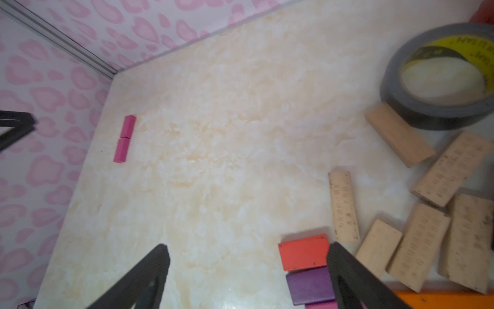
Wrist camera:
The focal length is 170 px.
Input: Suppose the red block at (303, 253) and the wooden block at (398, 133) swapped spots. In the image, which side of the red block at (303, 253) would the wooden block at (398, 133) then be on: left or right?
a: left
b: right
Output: a
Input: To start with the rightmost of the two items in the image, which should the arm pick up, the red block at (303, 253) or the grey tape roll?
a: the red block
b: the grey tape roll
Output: b
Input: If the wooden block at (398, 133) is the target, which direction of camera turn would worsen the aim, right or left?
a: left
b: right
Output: a
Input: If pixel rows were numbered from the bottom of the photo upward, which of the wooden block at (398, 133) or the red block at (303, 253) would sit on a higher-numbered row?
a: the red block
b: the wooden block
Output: b
